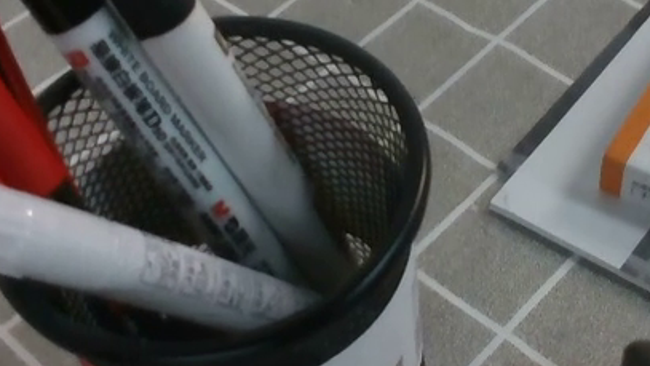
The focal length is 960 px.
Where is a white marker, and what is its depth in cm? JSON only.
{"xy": [31, 237], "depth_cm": 17.2}
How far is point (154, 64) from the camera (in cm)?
20.7
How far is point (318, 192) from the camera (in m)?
0.25
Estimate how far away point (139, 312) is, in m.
0.21
